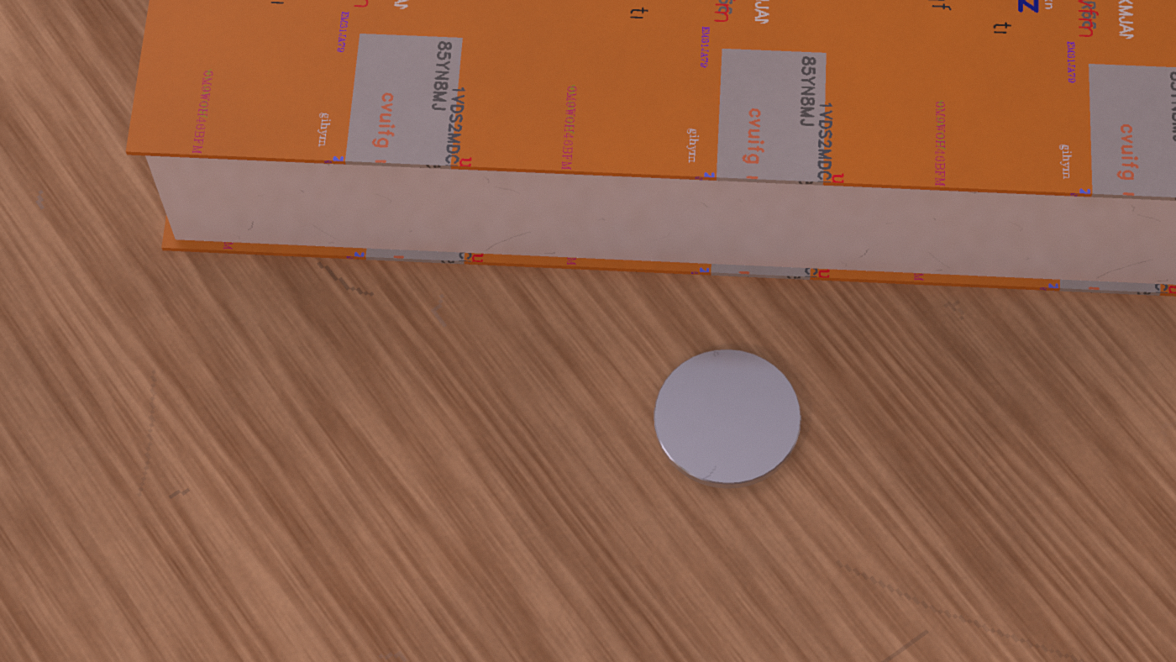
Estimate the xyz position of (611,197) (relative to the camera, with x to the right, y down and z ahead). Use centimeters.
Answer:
(0.4, -2.0, 37.2)

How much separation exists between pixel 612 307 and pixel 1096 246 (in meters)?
0.073

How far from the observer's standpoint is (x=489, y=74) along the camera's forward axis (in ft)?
1.213

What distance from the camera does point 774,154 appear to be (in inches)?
14.30

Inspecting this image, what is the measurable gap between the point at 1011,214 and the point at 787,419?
45 mm

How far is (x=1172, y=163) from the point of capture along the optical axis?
0.361 meters

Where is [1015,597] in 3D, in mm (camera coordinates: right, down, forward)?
(62, 39, 367)

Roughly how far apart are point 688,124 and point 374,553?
0.078 meters

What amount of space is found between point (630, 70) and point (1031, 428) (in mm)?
80

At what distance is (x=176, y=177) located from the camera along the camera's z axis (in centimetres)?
37.5

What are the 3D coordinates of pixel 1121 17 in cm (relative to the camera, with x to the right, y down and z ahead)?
(7.8, -4.6, 37.2)

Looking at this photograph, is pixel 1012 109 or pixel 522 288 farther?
pixel 522 288

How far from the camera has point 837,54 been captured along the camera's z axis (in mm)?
370

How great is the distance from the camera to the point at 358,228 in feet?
1.266

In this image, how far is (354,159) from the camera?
1.194 ft

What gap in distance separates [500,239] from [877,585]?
78mm

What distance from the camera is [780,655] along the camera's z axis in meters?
0.364

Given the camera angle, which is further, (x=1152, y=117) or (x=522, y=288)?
(x=522, y=288)

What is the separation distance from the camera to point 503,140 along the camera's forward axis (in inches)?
14.37

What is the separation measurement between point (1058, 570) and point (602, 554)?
0.066 meters
